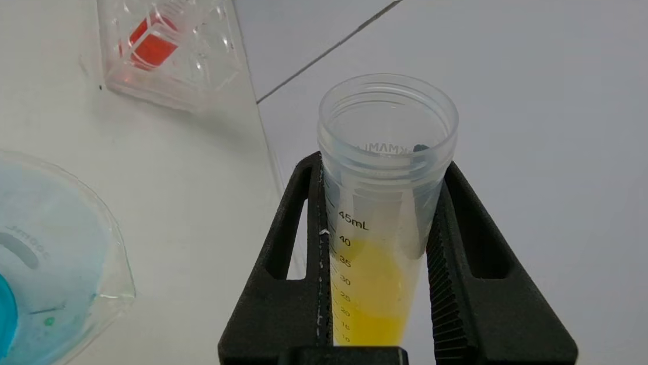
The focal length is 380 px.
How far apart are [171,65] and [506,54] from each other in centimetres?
26.8

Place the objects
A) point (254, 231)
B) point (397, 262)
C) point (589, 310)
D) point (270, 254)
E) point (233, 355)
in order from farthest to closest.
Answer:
point (254, 231), point (589, 310), point (397, 262), point (270, 254), point (233, 355)

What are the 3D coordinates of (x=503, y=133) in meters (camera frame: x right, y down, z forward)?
(0.139, -0.038, 0.288)

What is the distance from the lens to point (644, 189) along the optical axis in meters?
0.233

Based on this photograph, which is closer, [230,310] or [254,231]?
[230,310]

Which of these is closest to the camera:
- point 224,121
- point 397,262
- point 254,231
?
point 397,262

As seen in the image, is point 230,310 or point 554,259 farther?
point 230,310

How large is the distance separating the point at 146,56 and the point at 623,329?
0.383 metres

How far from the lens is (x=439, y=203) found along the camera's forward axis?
0.107 meters

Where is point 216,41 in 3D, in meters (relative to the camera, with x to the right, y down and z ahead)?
(-0.095, -0.126, 0.342)

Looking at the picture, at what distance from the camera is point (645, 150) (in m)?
0.234

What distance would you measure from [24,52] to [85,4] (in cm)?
8.1

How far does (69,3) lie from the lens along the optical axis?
0.312 meters

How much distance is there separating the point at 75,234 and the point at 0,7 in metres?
0.215

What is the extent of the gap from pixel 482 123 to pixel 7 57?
1.112ft

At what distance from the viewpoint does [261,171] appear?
418 millimetres

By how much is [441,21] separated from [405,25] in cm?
3.5

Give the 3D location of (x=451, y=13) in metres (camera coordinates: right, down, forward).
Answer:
(0.111, -0.147, 0.323)

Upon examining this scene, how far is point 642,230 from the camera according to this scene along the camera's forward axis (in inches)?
9.12

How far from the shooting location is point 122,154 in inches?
11.60

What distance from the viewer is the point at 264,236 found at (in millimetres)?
381

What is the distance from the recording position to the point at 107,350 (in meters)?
0.233

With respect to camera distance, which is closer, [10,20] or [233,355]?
[233,355]
